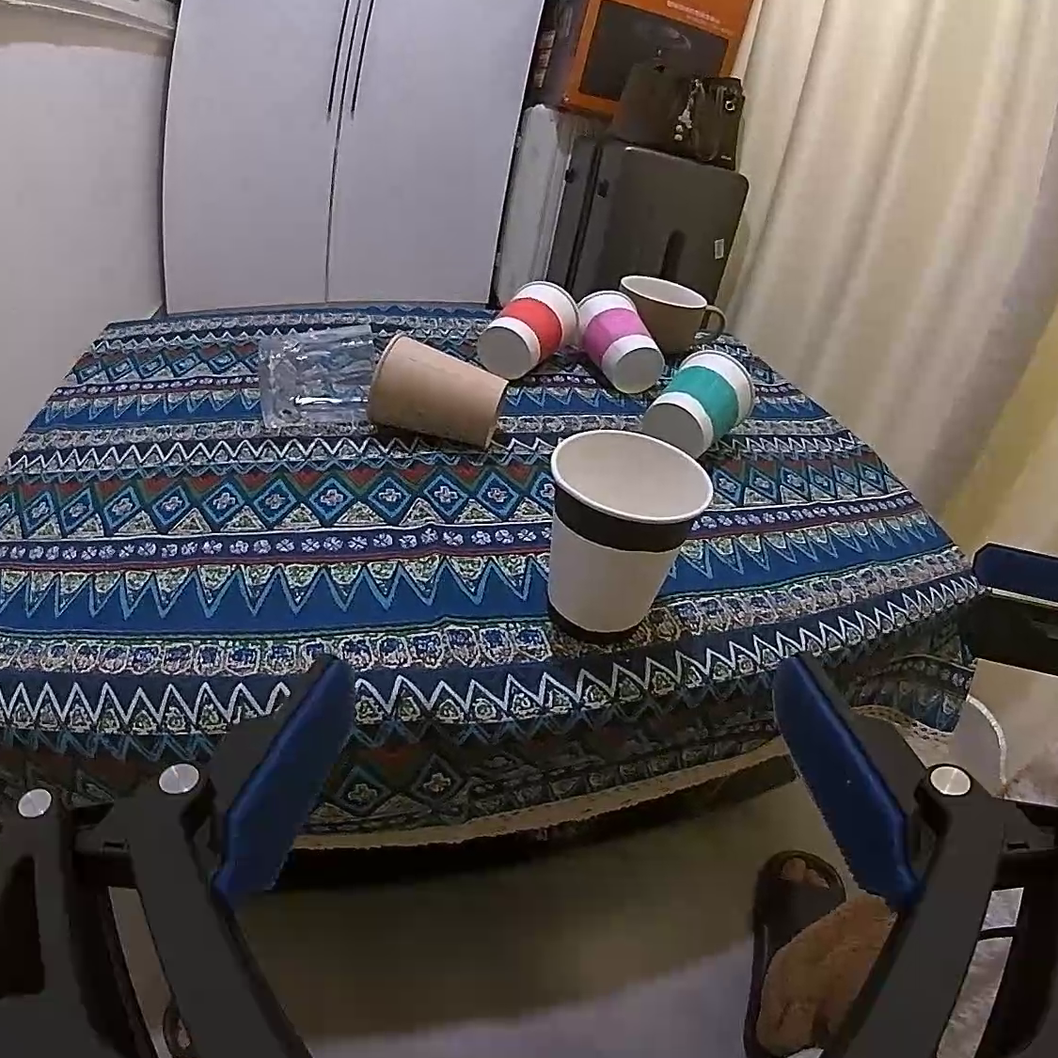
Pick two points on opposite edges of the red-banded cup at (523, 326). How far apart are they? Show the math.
Actual size ~ 6.1 cm
Endpoints: (504, 307), (551, 355)
Apparent size = sqrt((551 - 504)**2 + (355 - 307)**2) = 67 px
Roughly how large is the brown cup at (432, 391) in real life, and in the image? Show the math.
Actual size ~ 8.8 cm
Endpoints: (373, 375), (498, 409)
Apparent size = sqrt((498 - 373)**2 + (409 - 375)**2) = 130 px
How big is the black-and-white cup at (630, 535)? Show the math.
Actual size ~ 10.1 cm
Endpoints: (628, 634), (633, 432)
Apparent size = sqrt((633 - 628)**2 + (634 - 432)**2) = 202 px
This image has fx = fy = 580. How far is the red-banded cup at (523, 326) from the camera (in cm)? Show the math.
Depth = focal length * actual size / apparent size = 580 * 6.1 / 67 = 52.8 cm
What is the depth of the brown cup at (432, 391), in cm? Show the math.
Depth = focal length * actual size / apparent size = 580 * 8.8 / 130 = 39.3 cm
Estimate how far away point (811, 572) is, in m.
0.37
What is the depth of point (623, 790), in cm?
35.3
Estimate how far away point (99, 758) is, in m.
0.18
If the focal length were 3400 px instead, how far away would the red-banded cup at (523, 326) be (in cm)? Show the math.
Depth = focal length * actual size / apparent size = 3400 * 6.1 / 67 = 309.6 cm
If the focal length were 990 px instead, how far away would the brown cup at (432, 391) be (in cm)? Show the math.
Depth = focal length * actual size / apparent size = 990 * 8.8 / 130 = 67.0 cm
